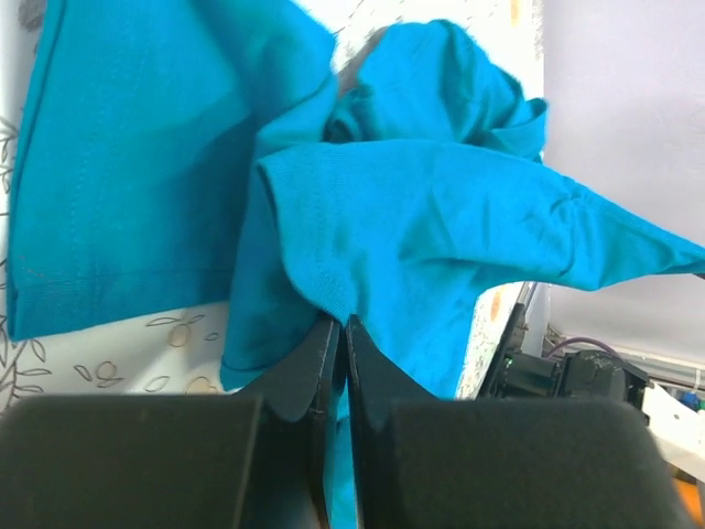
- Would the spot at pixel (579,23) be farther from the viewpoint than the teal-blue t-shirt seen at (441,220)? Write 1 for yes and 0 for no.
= 1
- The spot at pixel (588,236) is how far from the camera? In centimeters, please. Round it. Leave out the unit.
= 24
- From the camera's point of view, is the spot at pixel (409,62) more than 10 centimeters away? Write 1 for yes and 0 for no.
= 1
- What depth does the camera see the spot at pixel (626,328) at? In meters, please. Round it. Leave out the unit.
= 0.78
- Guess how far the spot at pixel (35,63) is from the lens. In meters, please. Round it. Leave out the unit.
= 0.10
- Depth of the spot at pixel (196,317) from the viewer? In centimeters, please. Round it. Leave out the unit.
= 16
